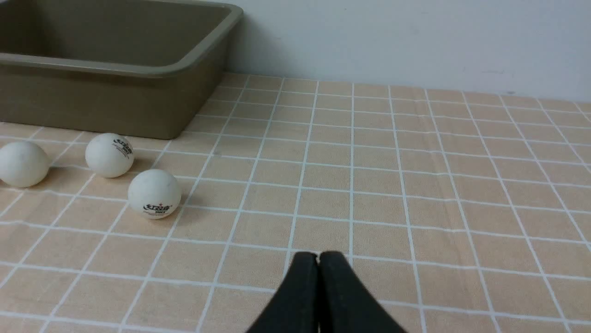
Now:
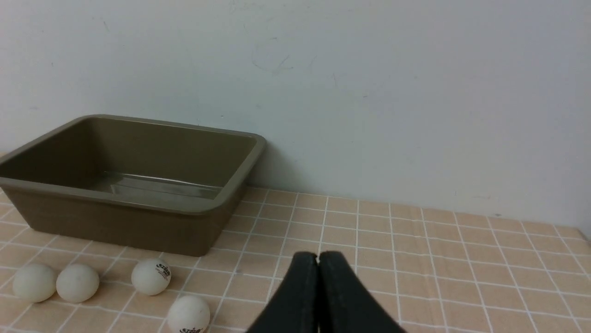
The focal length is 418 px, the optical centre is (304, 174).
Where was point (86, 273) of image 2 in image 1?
[31, 152]
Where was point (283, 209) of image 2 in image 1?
[267, 94]
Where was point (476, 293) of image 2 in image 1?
[490, 167]
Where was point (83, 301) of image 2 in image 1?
[30, 186]
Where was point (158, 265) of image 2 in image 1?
[115, 141]
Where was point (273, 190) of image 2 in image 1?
[255, 76]
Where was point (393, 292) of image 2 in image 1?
[395, 169]
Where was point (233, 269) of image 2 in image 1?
[210, 151]
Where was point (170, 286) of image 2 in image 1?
[134, 168]
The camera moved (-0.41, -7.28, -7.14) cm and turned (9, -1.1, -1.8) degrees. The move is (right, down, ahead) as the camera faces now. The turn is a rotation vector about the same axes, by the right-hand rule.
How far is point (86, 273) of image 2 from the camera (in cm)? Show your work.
Match in image 1: (31, 152)
Lens distortion: small
Corrected for the turn = (31, 152) rotated by (-9, 1.1, 1.8) degrees = (41, 209)
Disparity in y = 209 − 273 = -64 px
Pixels from centre = 209 − 174 = 35 px
Depth = (focal length × move down − pixels from centre × move ahead) / disparity = (418 × (-7.28) − 35 × (-7.14)) / (-64) = (-3043.04 − (-249.9)) / (-64) = -2793.14 / (-64) = 43.6 cm
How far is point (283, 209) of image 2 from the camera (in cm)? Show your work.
Match in image 1: (267, 94)
Lens distortion: small
Corrected for the turn = (267, 94) rotated by (-9, 1.1, 1.8) degrees = (277, 160)
Disparity in y = 160 − 209 = -49 px
Pixels from centre = 160 − 174 = -14 px
Depth = (focal length × move down − pixels from centre × move ahead) / disparity = (418 × (-7.28) − (-14) × (-7.14)) / (-49) = (-3043.04 − 99.96) / (-49) = -3143 / (-49) = 64.1 cm
